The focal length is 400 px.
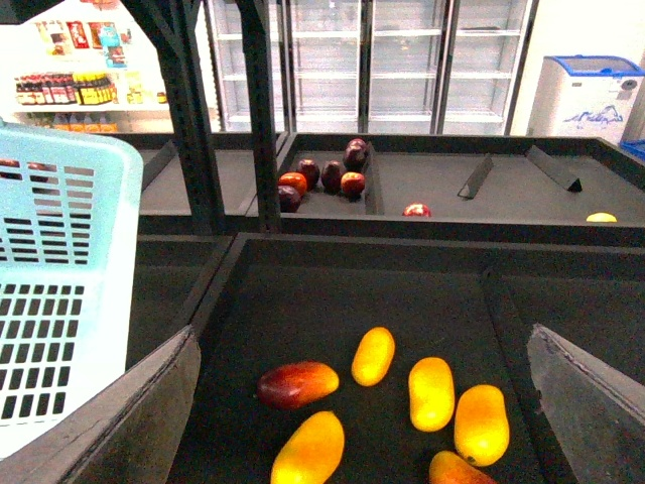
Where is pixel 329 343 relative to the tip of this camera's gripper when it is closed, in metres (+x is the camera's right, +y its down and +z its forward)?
(0.002, 0.141, 0.582)

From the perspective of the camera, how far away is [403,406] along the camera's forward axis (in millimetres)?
572

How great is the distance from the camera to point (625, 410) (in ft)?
0.235

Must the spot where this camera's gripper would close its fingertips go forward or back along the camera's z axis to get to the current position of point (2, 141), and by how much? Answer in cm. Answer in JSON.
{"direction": "forward", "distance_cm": 25.4}

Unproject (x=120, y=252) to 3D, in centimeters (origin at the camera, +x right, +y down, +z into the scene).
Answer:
(-16.6, 0.5, 32.7)

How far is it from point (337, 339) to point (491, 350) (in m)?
0.258

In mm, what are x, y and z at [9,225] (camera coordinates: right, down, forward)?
(-318, -22, 403)

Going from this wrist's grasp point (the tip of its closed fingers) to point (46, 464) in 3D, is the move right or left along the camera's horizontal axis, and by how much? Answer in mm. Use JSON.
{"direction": "left", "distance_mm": 49}

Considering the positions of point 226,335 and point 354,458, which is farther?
point 226,335

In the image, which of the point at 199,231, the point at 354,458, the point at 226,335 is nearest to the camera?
the point at 354,458

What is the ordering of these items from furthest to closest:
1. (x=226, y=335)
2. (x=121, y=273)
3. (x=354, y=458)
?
(x=226, y=335), (x=354, y=458), (x=121, y=273)

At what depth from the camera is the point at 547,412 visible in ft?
0.285

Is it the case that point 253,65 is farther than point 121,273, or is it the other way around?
point 253,65

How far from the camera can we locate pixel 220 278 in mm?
764

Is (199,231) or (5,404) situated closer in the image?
(5,404)

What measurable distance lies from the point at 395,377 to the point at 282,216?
48.1 centimetres

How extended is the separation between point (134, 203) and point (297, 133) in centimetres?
123.1

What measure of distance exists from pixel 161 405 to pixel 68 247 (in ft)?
1.418

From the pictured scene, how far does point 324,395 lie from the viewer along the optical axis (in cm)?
57.5

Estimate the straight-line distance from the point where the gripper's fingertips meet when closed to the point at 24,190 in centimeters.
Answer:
42.0

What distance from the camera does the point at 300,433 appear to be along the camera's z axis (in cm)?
49.7

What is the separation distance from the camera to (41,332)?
42.8 centimetres

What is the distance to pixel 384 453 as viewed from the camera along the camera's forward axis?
0.515 metres

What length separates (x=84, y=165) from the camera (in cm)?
38.2

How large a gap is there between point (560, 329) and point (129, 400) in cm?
79.8

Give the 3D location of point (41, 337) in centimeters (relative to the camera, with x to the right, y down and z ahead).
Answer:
(-30.2, 9.7, 42.7)

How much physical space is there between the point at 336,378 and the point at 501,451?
22.9 centimetres
